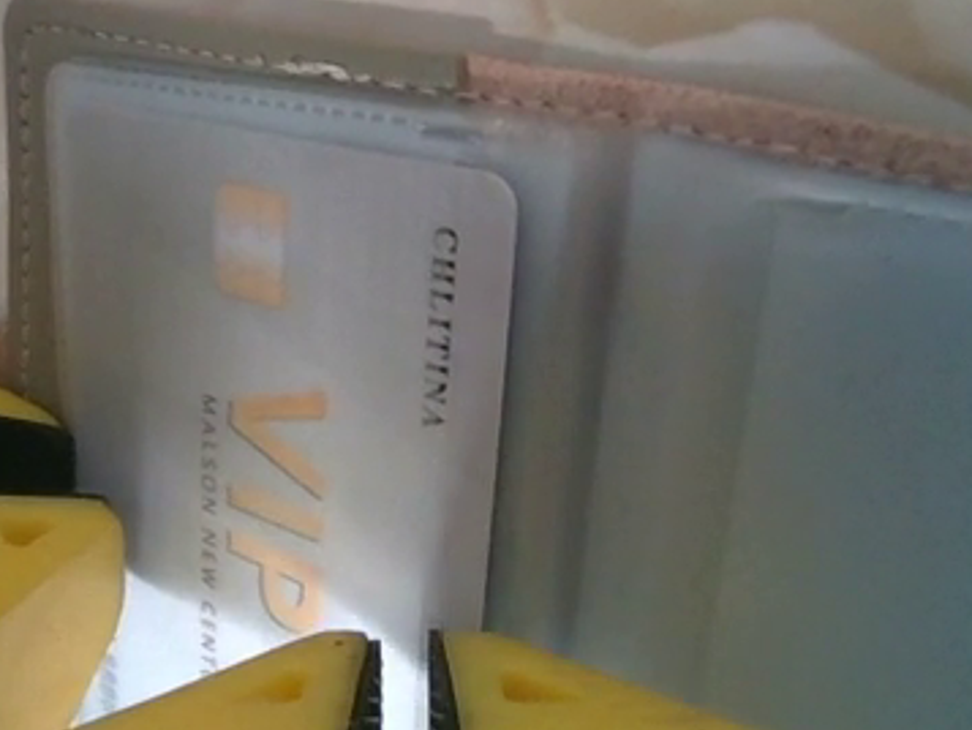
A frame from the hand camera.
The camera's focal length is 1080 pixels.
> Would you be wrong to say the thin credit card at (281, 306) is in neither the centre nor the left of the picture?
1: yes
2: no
1: yes
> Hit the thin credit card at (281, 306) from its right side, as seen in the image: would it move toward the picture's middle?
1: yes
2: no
2: no
